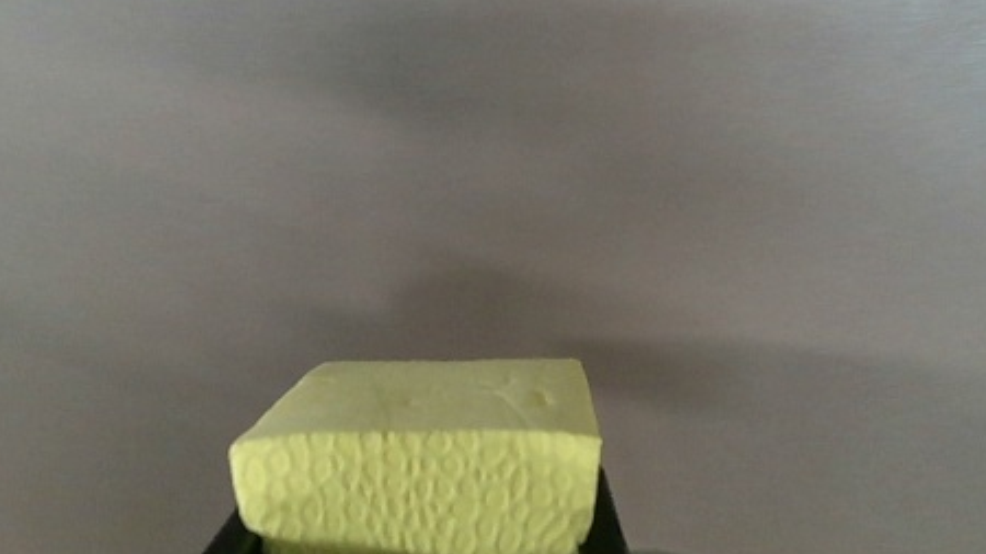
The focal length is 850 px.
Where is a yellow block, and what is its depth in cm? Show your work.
Location: (417, 495)
Edges: (264, 537), (581, 537)
Span in the image = 581 - 264 = 317 px
True span: about 4.9 cm
Depth = focal length * true span / span in the image = 850 * 4.9 / 317 = 13.1 cm
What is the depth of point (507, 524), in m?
0.126
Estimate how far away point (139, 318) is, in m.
0.285
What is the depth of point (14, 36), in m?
0.278
